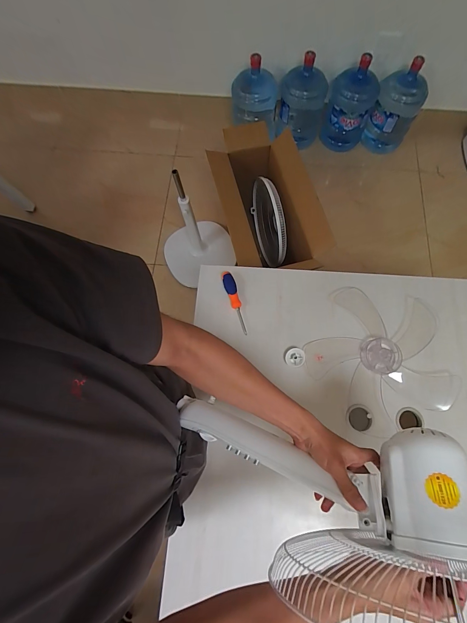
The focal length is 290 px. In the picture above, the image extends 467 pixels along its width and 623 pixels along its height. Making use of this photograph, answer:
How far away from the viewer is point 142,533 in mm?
365

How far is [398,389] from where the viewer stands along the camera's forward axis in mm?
730

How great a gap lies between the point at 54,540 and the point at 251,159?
4.539 feet

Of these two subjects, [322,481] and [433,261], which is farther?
[433,261]

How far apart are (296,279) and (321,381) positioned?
0.927 feet

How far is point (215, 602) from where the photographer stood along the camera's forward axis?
0.352 meters

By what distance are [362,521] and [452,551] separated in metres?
0.103

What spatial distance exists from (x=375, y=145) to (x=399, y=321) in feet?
5.190

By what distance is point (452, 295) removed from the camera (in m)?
0.775

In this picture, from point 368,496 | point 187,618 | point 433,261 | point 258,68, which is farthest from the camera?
point 433,261

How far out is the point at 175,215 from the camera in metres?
1.749

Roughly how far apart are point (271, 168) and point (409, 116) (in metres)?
0.973

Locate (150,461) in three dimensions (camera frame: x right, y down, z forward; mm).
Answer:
(-108, 199, 383)

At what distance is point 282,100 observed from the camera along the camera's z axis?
1.679m

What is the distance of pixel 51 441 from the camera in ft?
0.765

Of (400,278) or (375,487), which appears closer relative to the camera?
(375,487)

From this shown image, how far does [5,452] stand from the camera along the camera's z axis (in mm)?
204

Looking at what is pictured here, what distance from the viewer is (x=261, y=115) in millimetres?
1680

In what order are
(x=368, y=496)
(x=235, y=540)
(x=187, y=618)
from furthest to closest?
(x=235, y=540) > (x=368, y=496) > (x=187, y=618)

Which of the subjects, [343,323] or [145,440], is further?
[343,323]

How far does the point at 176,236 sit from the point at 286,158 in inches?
29.88

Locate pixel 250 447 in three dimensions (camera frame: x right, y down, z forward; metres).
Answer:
(0.029, 0.223, 0.466)

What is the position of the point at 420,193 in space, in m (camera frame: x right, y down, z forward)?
(1.183, -0.738, 1.796)
